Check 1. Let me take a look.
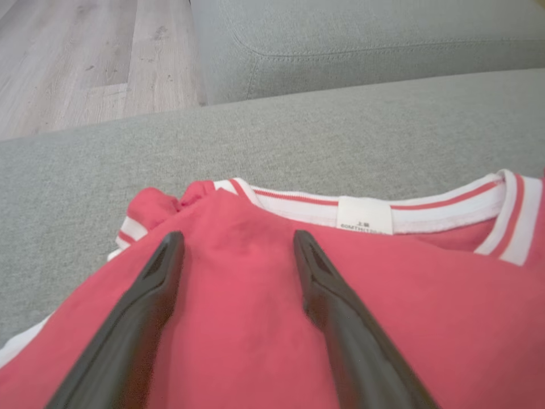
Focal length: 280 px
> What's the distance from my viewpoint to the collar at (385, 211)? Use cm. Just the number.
14.4
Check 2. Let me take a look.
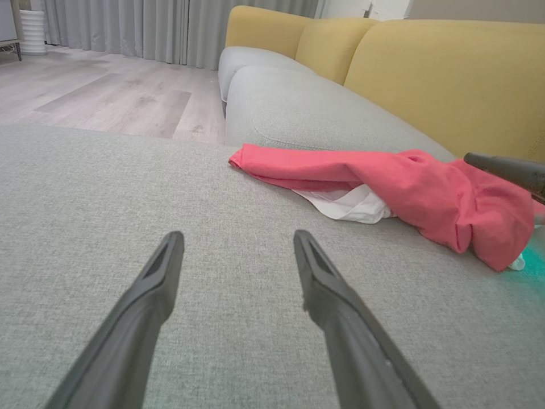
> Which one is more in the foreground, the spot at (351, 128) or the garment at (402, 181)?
garment at (402, 181)
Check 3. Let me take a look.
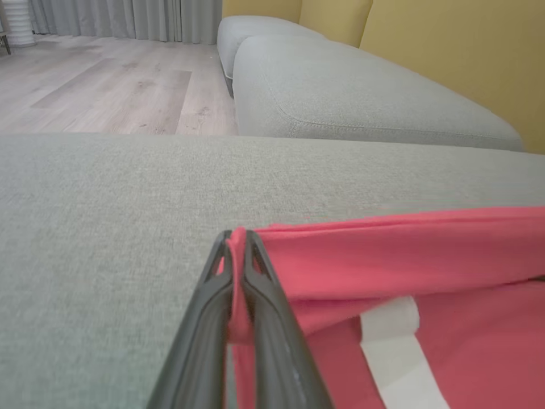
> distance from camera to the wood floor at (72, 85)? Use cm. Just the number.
148.7
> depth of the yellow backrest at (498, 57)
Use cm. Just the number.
76.2
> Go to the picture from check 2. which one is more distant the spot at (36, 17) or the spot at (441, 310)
spot at (36, 17)
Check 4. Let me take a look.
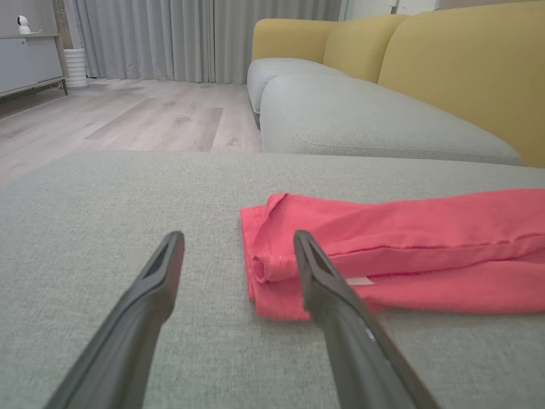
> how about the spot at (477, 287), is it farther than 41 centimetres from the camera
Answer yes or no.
No.
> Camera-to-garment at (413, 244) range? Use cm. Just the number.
20.2
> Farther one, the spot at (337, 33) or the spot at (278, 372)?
spot at (337, 33)
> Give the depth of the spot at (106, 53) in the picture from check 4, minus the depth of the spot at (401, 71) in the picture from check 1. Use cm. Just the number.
269.5
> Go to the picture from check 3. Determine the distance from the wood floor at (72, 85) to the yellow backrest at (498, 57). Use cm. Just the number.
189.9
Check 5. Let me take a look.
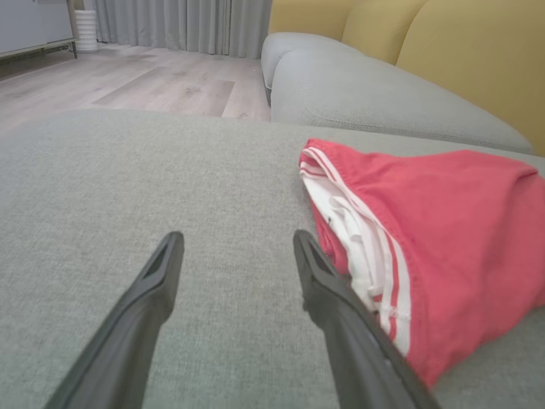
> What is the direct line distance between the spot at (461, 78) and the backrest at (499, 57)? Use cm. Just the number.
15.2
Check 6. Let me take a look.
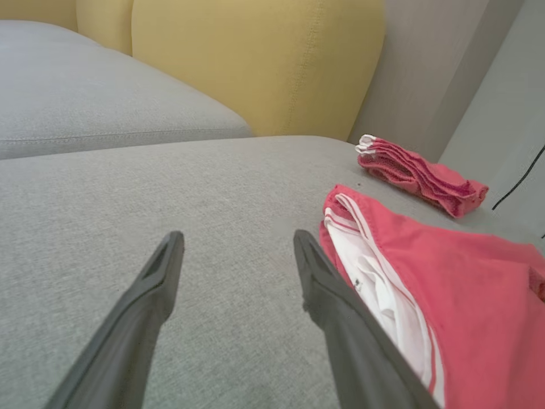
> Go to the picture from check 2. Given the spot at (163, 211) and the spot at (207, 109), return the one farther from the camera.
spot at (207, 109)
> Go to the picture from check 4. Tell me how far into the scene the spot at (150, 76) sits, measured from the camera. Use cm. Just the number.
327.3
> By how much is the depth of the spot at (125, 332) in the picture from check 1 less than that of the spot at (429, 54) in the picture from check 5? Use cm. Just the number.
118.7
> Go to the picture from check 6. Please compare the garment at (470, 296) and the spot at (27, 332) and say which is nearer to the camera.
spot at (27, 332)
